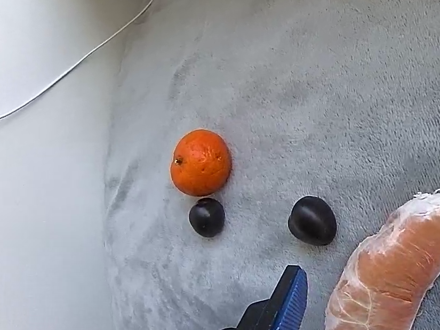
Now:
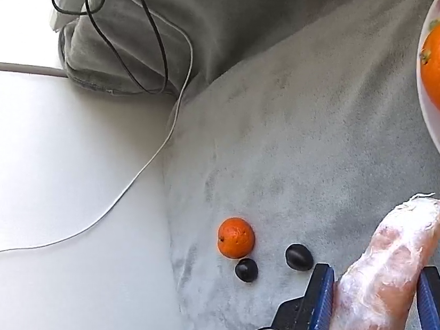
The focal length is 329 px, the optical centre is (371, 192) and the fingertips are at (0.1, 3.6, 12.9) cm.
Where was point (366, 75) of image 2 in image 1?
out of view
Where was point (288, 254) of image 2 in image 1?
[296, 212]
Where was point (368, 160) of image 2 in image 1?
out of view
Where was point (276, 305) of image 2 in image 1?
[246, 290]
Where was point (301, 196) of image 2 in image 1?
[340, 118]
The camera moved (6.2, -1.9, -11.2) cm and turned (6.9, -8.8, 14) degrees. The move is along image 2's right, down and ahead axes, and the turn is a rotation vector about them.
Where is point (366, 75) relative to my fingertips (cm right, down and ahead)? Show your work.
Match in image 1: out of view, so can't triangulate
Estimated depth ≈ 23.3 cm
Right of the camera ≈ -0.4 cm
Down from the camera ≈ -8.6 cm
Offset = (right, down, depth) − fingertips = (-0.4, -8.6, 23.3) − (0.1, 3.6, 12.9) = (-0.5, -12.2, 10.4) cm
Between the fingers? no
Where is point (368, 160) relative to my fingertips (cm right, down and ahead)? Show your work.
Match in image 1: out of view, so can't triangulate
Estimated depth ≈ 23.4 cm
Right of the camera = (x − centre x) × depth / focal length = (368 − 371) × 23.4 / 329 = -0.2 cm
Down from the camera = (y − centre y) × depth / focal length = (160 − 192) × 23.4 / 329 = -2.3 cm
Offset = (right, down, depth) − fingertips = (-0.2, -2.3, 23.4) − (0.1, 3.6, 12.9) = (-0.3, -5.9, 10.5) cm
Between the fingers? no
